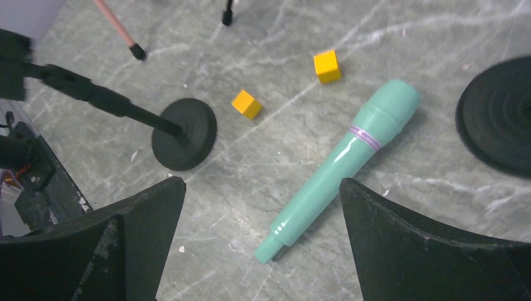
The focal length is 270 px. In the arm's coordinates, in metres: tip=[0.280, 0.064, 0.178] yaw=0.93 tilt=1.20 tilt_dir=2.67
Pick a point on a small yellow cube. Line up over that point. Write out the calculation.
Small yellow cube: pixel (325, 59)
Where the gripper would land: (320, 206)
Gap right in the picture ≈ 0.015 m
Gap up in the picture ≈ 0.166 m
Picture right, in the arm's axes = (cos(yaw), sin(yaw)) = (cos(0.93), sin(0.93)) = (0.598, 0.802)
Picture up, in the arm's axes = (-sin(yaw), cos(yaw)) = (-0.802, 0.598)
Move = gap right * picture right + gap up * picture up = 0.015 * (0.598, 0.802) + 0.166 * (-0.802, 0.598) = (-0.124, 0.111) m
Goal = tip + move = (0.280, 0.064) + (-0.124, 0.111) = (0.156, 0.175) m
Distance to move = sqrt((-0.124)^2 + 0.111^2) = 0.166 m
Lined up before the move (within 0.02 m)? 0.166 >= 0.02, so no
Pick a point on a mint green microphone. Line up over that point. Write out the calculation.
Mint green microphone: pixel (384, 115)
Where the gripper would land: (320, 206)
Gap right in the picture ≈ 0.069 m
Gap up in the picture ≈ 0.080 m
Picture right, in the arm's axes = (cos(yaw), sin(yaw)) = (cos(0.93), sin(0.93)) = (0.598, 0.802)
Picture up, in the arm's axes = (-sin(yaw), cos(yaw)) = (-0.802, 0.598)
Move = gap right * picture right + gap up * picture up = 0.069 * (0.598, 0.802) + 0.080 * (-0.802, 0.598) = (-0.023, 0.103) m
Goal = tip + move = (0.280, 0.064) + (-0.023, 0.103) = (0.257, 0.167) m
Distance to move = sqrt((-0.023)^2 + 0.103^2) = 0.106 m
Lined up before the move (within 0.02 m)? 0.106 >= 0.02, so no
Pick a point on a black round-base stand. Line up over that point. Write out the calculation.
Black round-base stand: pixel (181, 152)
Where the gripper would land: (320, 206)
Gap right in the picture ≈ -0.195 m
Gap up in the picture ≈ 0.082 m
Picture right, in the arm's axes = (cos(yaw), sin(yaw)) = (cos(0.93), sin(0.93)) = (0.598, 0.802)
Picture up, in the arm's axes = (-sin(yaw), cos(yaw)) = (-0.802, 0.598)
Move = gap right * picture right + gap up * picture up = -0.195 * (0.598, 0.802) + 0.082 * (-0.802, 0.598) = (-0.182, -0.107) m
Goal = tip + move = (0.280, 0.064) + (-0.182, -0.107) = (0.098, -0.043) m
Distance to move = sqrt((-0.182)^2 + (-0.107)^2) = 0.211 m
Lined up before the move (within 0.02 m)? 0.211 >= 0.02, so no
